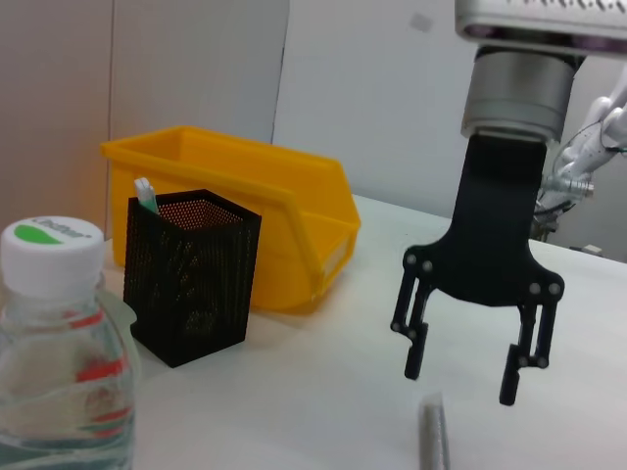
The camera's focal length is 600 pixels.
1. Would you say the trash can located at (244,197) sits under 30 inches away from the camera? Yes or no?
yes
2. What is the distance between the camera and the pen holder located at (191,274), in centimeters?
Around 41.7 centimeters.
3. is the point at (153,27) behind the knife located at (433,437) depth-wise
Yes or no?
yes
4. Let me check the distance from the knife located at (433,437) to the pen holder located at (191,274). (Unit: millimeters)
My estimate is 197 millimeters.
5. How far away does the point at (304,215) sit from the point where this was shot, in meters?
Looks like 0.617 meters.
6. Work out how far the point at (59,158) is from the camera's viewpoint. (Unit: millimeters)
About 537 millimeters.
